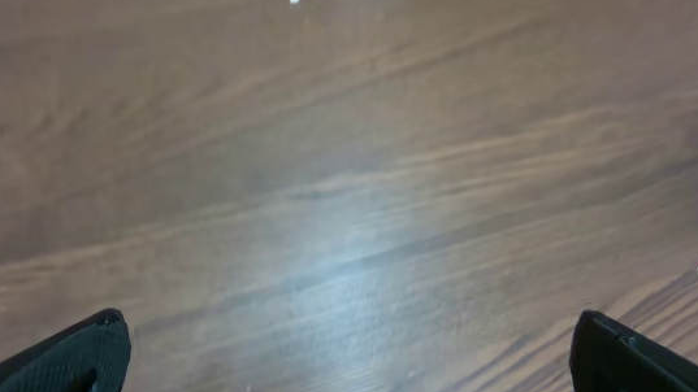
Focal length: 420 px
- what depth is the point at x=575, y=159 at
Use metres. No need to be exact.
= 0.39
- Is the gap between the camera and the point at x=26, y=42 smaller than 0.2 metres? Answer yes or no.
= no
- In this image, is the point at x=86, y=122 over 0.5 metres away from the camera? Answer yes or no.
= no
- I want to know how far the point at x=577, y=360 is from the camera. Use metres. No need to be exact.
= 0.09
